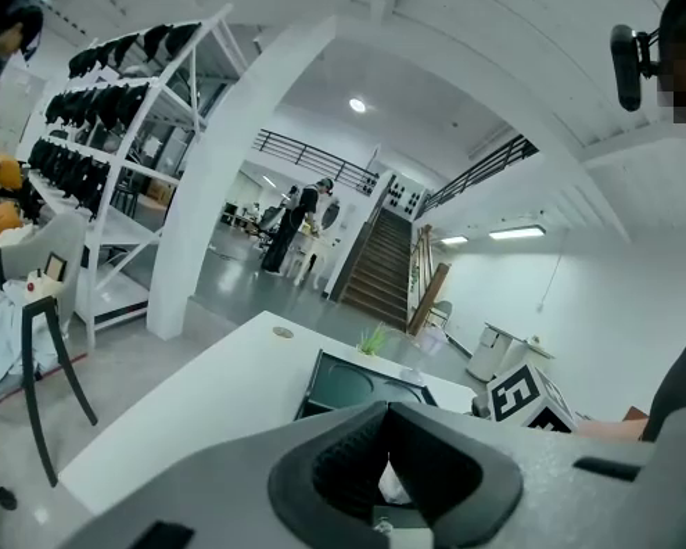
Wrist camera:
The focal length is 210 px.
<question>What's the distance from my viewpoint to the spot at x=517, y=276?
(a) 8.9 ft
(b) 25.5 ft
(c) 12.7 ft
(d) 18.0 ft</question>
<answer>(a)</answer>
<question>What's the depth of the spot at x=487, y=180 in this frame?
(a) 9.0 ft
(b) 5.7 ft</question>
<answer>(a)</answer>
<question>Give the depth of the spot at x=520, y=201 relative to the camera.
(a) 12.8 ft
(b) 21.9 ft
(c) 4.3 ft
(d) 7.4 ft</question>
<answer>(d)</answer>
